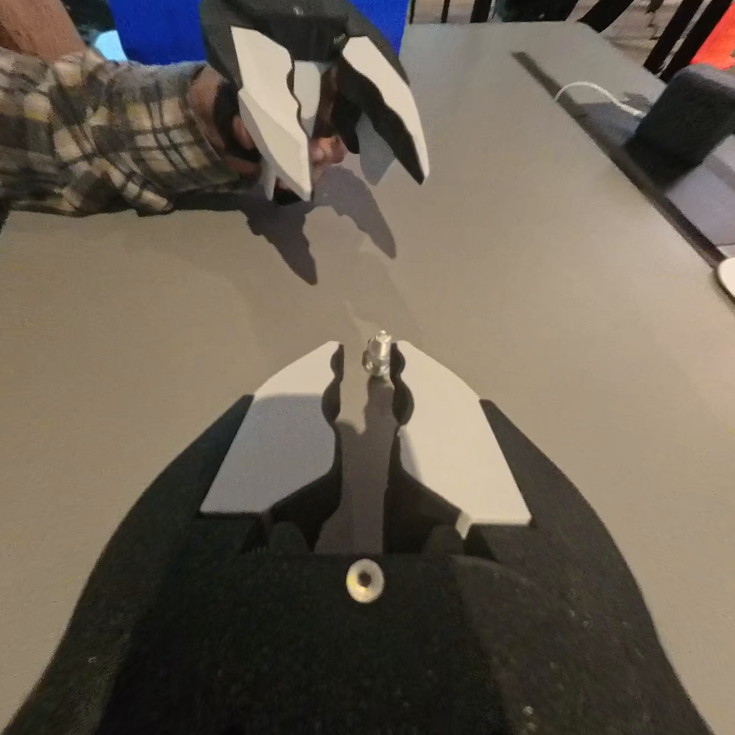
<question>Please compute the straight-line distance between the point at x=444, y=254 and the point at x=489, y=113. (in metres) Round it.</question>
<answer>About 0.25 metres.</answer>
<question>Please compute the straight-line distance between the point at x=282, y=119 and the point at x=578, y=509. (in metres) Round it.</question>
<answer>About 0.19 metres.</answer>
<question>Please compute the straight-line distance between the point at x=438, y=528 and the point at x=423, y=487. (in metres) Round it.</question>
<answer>About 0.01 metres.</answer>
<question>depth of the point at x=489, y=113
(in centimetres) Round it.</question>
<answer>37 centimetres from the camera.</answer>
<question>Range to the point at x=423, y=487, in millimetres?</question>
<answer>About 68 millimetres.</answer>
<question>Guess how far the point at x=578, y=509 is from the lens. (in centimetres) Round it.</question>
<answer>Its depth is about 6 centimetres.</answer>
